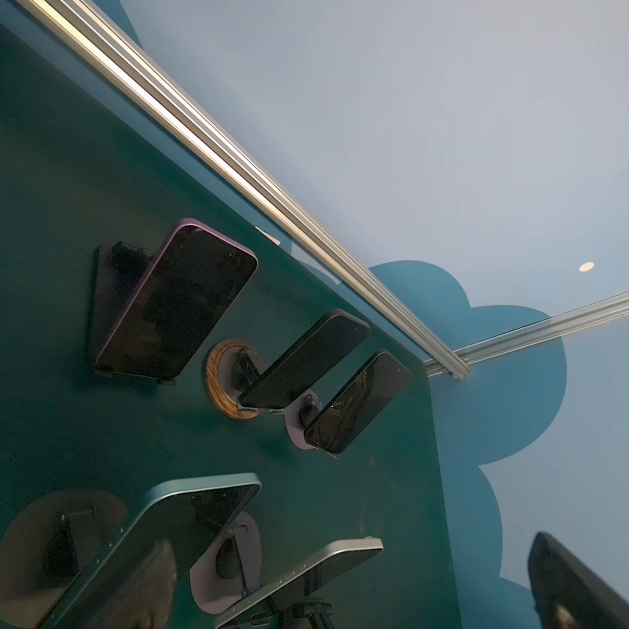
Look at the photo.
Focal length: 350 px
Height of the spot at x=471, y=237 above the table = 247 millimeters.
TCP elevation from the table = 276 millimeters.
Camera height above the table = 341 millimeters.
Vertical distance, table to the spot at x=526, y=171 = 351 millimeters.
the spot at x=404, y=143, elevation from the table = 237 millimeters.
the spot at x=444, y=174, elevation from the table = 258 millimeters.
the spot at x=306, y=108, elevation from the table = 168 millimeters.
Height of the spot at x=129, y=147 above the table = 0 millimeters.
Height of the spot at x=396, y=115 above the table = 245 millimeters.
